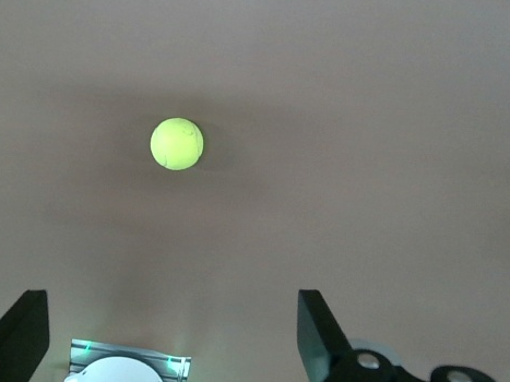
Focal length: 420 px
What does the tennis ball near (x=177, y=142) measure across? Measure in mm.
Around 68 millimeters, I'd say.

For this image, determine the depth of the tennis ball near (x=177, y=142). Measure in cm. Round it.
The camera is 52 centimeters from the tennis ball near (x=177, y=142).

